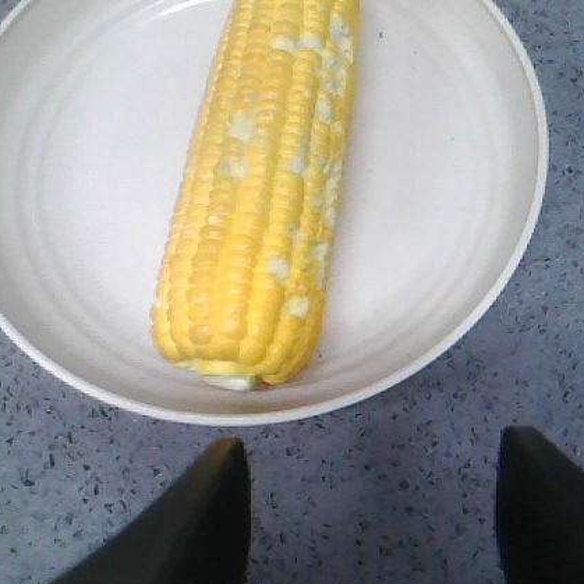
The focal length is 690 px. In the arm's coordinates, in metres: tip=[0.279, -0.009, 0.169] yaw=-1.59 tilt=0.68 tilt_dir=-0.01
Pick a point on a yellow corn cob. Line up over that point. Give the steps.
Yellow corn cob: pixel (237, 312)
Where the gripper would land: (365, 495)
Error right in the picture ≈ -0.034 m
Error up in the picture ≈ 0.043 m
Picture right, in the arm's axes = (cos(yaw), sin(yaw)) = (cos(-1.59), sin(-1.59)) = (-0.019, -1.000)
Picture up, in the arm's axes = (-sin(yaw), cos(yaw)) = (1.000, -0.019)
Move = error right · picture right + error up · picture up = -0.034 · (-0.019, -1.000) + 0.043 · (1.000, -0.019) = (0.044, 0.033) m
Target = tip + move = (0.279, -0.009) + (0.044, 0.033) = (0.323, 0.024) m
Distance to move = √(0.044² + 0.033²) = 0.055 m
Lined up to begin with (within 0.02 m)? 0.055 ≥ 0.02, so no
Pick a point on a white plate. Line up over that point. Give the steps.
White plate: pixel (75, 112)
Where the gripper would land: (365, 495)
Error right in the picture ≈ -0.105 m
Error up in the picture ≈ 0.132 m
Picture right, in the arm's axes = (cos(yaw), sin(yaw)) = (cos(-1.59), sin(-1.59)) = (-0.019, -1.000)
Picture up, in the arm's axes = (-sin(yaw), cos(yaw)) = (1.000, -0.019)
Move = error right · picture right + error up · picture up = -0.105 · (-0.019, -1.000) + 0.132 · (1.000, -0.019) = (0.134, 0.102) m
Target = tip + move = (0.279, -0.009) + (0.134, 0.102) = (0.413, 0.093) m
Distance to move = √(0.134² + 0.102²) = 0.168 m
Lined up to begin with (within 0.02 m)? 0.168 ≥ 0.02, so no
